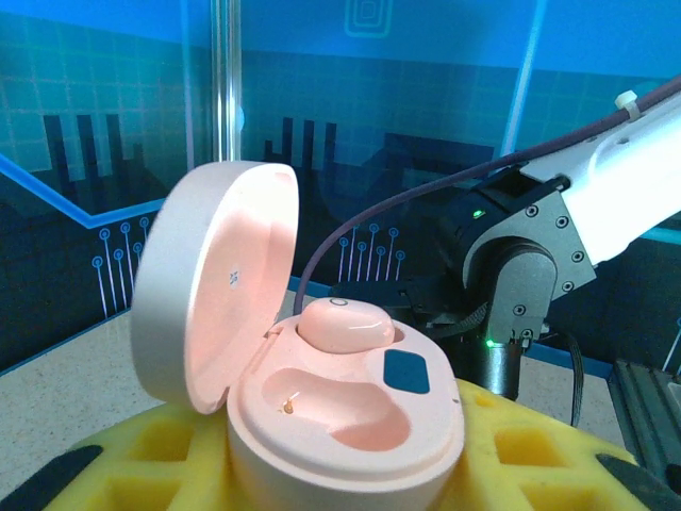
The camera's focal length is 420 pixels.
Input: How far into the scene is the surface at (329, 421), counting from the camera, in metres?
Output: 0.073 metres
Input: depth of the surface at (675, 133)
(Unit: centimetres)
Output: 19.7 centimetres
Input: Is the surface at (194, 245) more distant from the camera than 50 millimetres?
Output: Yes
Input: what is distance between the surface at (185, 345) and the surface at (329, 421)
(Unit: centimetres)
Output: 2.9 centimetres
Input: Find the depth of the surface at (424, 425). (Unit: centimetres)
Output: 6.7 centimetres
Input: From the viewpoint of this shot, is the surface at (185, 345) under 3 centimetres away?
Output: No
